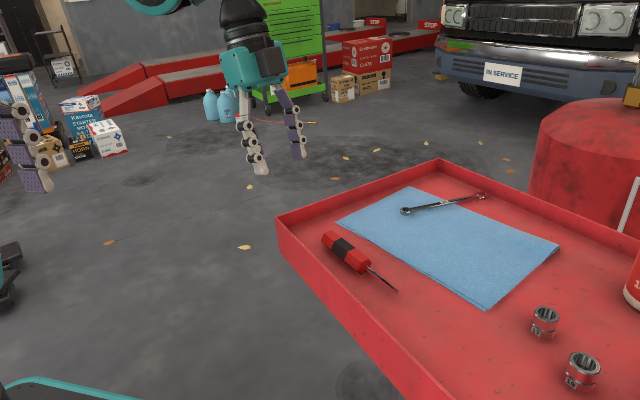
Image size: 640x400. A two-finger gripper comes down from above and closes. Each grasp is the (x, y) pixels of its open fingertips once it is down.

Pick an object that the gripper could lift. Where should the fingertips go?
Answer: [[520, 320], [566, 336]]

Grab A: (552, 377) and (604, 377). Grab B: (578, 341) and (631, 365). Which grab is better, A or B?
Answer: A

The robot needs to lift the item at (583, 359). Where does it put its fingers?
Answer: [[552, 364], [607, 392]]

